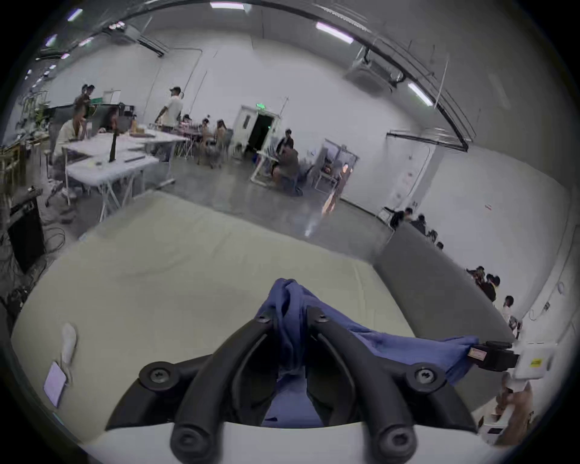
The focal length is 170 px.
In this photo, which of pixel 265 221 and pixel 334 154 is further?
pixel 334 154

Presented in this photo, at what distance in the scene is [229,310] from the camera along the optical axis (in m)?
0.583

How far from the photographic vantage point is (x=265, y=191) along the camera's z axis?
12.971 ft

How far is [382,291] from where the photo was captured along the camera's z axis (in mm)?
1146

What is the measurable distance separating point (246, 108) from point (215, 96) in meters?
1.421

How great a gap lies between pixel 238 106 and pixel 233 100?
356 mm

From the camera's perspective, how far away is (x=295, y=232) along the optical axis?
9.053 ft

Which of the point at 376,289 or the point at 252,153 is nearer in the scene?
the point at 376,289

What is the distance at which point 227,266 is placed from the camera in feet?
2.554

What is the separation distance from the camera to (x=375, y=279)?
1.265 meters

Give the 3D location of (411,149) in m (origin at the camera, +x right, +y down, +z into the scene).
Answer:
(5.712, -3.927, 6.219)

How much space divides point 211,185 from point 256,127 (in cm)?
431.6

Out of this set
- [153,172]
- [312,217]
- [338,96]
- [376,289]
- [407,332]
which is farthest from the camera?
[338,96]

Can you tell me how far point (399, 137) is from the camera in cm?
534.4

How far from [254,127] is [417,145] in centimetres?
741.7

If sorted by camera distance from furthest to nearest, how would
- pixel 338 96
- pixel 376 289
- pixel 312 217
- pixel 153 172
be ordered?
pixel 338 96, pixel 312 217, pixel 153 172, pixel 376 289

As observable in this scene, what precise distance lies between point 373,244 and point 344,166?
4.041 metres

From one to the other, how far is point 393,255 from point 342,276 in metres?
0.534

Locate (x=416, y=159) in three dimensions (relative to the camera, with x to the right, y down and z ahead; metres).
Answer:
(5.774, -3.342, 6.036)

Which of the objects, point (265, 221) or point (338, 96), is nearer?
point (265, 221)

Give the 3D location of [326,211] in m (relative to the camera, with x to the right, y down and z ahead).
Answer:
(1.007, -0.590, 4.728)

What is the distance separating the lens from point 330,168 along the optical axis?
263.34 inches

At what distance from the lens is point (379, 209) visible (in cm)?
766.8
